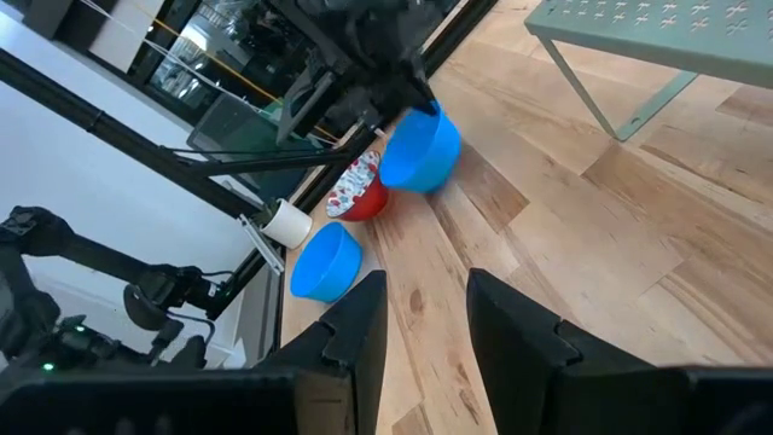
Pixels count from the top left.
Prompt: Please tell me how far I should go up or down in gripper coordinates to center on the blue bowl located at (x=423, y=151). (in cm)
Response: Shift 4.0 centimeters down.

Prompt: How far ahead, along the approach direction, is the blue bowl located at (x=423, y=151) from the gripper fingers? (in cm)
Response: Around 40.3 centimeters forward.

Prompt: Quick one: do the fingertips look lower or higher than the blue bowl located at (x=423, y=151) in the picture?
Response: In the picture, the fingertips appear lower than the blue bowl located at (x=423, y=151).

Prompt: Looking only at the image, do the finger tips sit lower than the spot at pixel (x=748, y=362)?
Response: No.

